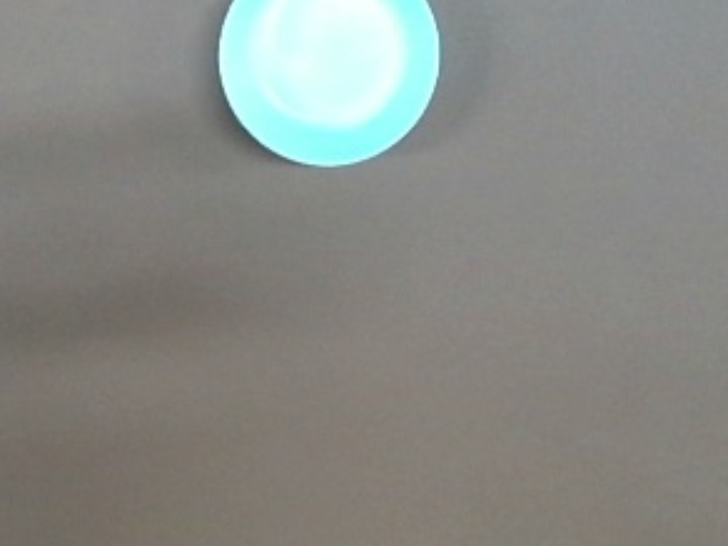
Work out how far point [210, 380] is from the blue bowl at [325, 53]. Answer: About 22 centimeters.
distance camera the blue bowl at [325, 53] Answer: 56 centimeters from the camera.
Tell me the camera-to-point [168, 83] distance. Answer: 56 centimeters.
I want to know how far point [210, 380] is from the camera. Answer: Its depth is about 62 centimeters.
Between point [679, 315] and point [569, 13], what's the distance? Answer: approx 20 centimeters
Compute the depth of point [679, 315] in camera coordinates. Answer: It's about 62 centimeters away.
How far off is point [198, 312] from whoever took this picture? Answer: The camera is 61 centimeters from point [198, 312].
